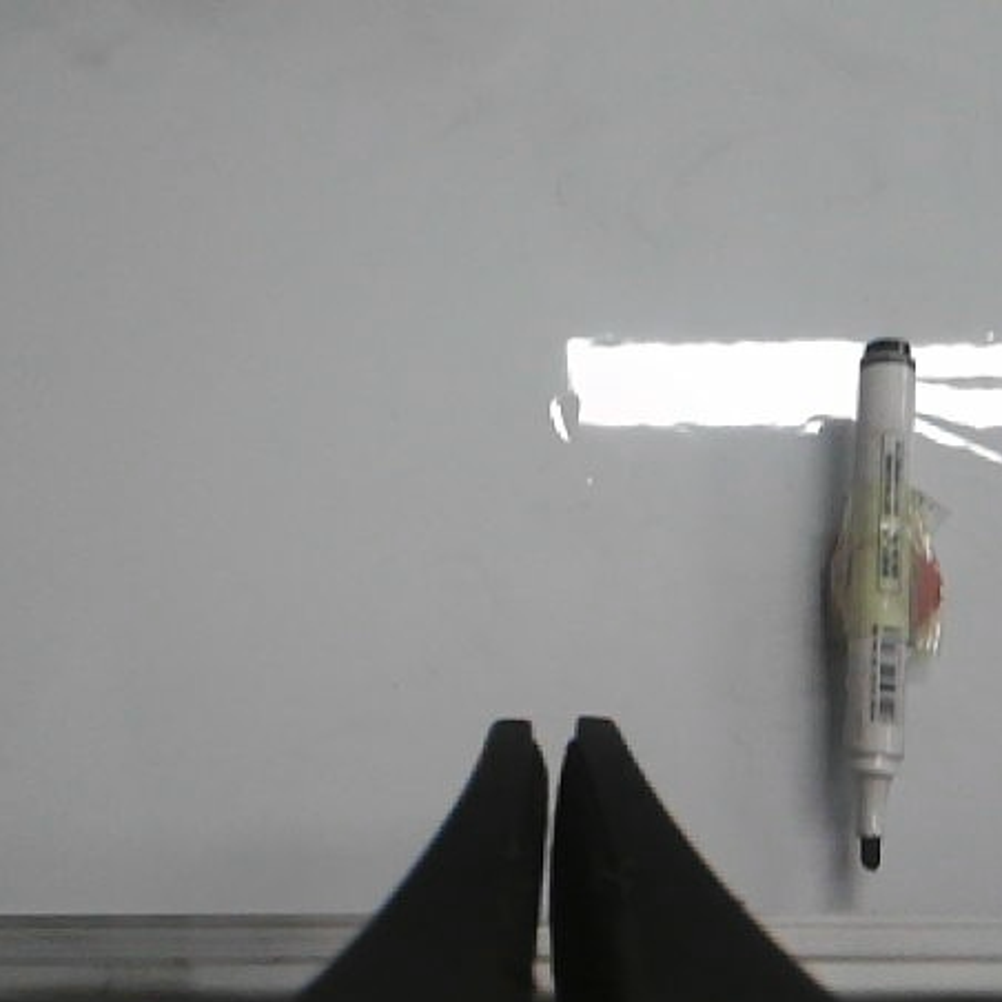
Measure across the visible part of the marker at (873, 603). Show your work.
Physical size ≈ 14.0 cm
Endpoints: (870, 867), (877, 340)
Size in pixels = sqrt((877 - 870)^2 + (867 - 340)^2) = 527 px
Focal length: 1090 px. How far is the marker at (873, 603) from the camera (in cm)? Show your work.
Distance = focal length * physical size / size in pixels = 1090 * 14.0 / 527 = 29.0 cm
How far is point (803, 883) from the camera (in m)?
0.28
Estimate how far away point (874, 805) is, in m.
0.27
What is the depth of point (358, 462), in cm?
31.7
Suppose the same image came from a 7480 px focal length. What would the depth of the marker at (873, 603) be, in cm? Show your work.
Distance = focal length * physical size / size in pixels = 7480 * 14.0 / 527 = 198.7 cm
